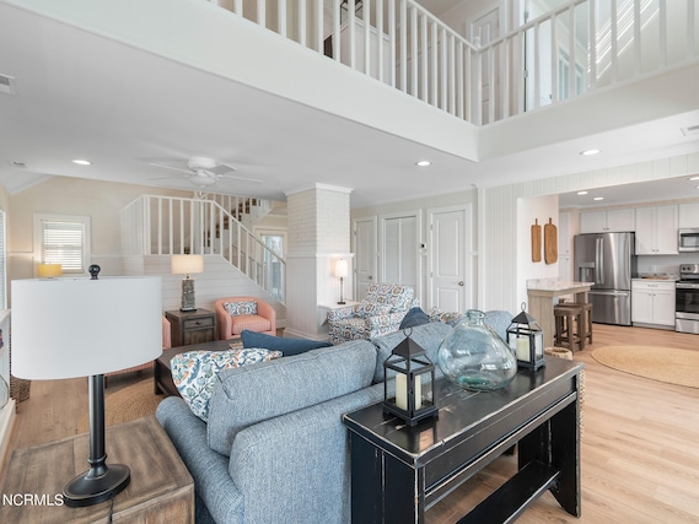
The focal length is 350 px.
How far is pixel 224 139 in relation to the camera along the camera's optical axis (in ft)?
10.2

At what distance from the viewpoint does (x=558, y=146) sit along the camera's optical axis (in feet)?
10.8

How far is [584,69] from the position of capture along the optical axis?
5389 millimetres

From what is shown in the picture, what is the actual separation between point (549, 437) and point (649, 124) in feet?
8.32

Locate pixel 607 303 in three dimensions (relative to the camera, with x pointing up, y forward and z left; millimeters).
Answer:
(-771, 6465, -4757)

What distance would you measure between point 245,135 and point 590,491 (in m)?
3.46

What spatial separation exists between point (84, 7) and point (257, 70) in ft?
2.83

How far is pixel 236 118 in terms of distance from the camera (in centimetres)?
264

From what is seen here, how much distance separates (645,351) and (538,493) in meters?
4.23

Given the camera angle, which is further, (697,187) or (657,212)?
(657,212)

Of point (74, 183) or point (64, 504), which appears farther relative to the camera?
point (74, 183)

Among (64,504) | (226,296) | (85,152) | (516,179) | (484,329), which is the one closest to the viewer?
(64,504)

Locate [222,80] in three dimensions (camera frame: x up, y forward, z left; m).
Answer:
(1.09, 2.08, 0.76)

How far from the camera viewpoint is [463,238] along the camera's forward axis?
5.26 metres

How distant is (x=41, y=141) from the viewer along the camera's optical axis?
3.12m

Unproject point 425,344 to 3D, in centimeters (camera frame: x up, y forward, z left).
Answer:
(-44, 185, -40)

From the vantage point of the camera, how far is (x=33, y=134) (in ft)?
9.62

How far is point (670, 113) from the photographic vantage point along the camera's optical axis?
2.59m

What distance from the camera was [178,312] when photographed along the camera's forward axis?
15.7 ft

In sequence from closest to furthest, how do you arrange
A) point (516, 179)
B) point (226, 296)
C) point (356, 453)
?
point (356, 453) < point (516, 179) < point (226, 296)

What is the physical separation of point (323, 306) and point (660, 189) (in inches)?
216

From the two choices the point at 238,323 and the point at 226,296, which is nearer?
the point at 238,323

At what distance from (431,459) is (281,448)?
0.50 m
